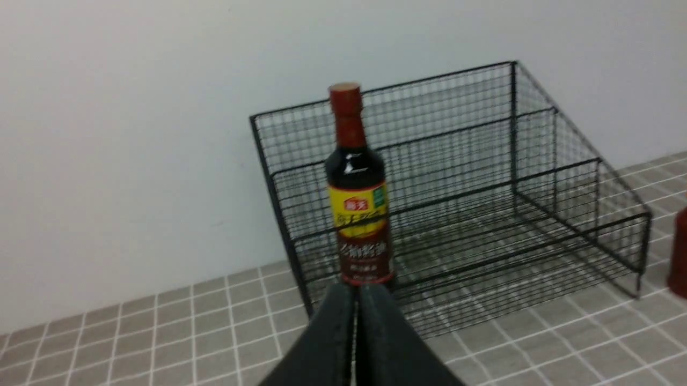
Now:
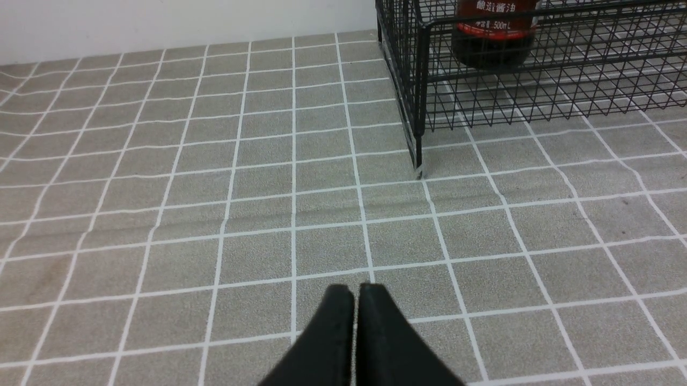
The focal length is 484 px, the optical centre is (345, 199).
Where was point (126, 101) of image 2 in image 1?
[94, 362]
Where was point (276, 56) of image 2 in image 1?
[215, 296]
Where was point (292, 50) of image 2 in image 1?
[227, 287]
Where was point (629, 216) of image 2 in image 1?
out of view
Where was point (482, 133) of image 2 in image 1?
hidden
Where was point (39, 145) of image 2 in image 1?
out of view
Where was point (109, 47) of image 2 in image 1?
[73, 310]
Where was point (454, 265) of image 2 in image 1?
out of view
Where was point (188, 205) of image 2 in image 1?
out of view
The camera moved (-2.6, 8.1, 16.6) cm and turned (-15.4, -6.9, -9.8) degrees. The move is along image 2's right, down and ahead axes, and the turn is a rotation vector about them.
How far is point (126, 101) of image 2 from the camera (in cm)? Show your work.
Same point in image 1: (94, 362)
Lens distortion: small
With the camera's turn undone = (94, 362) rotated by (15.4, 6.9, 9.8) degrees = (161, 186)
Parallax in y = 186 - 101 = 85 px
Pixels from centre = 186 - 199 = -13 px
Depth = (focal length * move down - pixels from centre * move ahead) / parallax = (484 * 8.1 - (-13) * 16.6) / 85 = (3920.4 - (-215.8)) / 85 = 4136.2 / 85 = 48.7 cm
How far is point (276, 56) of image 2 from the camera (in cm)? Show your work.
Same point in image 1: (215, 296)
Lens distortion: small
With the camera's turn undone = (215, 296) rotated by (15.4, 6.9, 9.8) degrees = (274, 147)
Parallax in y = 147 - 56 = 91 px
Pixels from centre = 147 - 199 = -52 px
Depth = (focal length * move down - pixels from centre * move ahead) / parallax = (484 * 8.1 - (-52) * 16.6) / 91 = (3920.4 - (-863.2)) / 91 = 4783.6 / 91 = 52.6 cm
